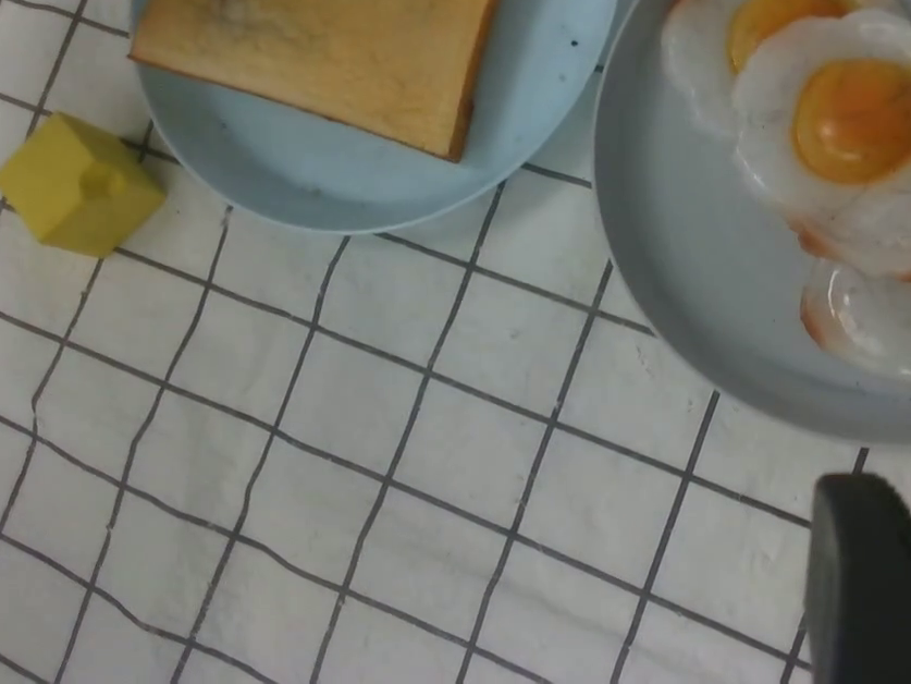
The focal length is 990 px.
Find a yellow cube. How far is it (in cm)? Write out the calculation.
Position in the image: (82, 192)
Opposite edges: (33, 233), (122, 144)
Span in pixels = √((122 − 33)² + (233 − 144)²) = 126 px
True span ≈ 4.6 cm
Distance = focal length × true span ÷ span in pixels = 990 × 4.6 ÷ 126 = 36.1 cm
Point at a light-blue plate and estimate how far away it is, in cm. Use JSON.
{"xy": [299, 168], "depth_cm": 36.6}
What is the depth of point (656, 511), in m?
0.318
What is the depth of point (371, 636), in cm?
33.6
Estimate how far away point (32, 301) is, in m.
0.387
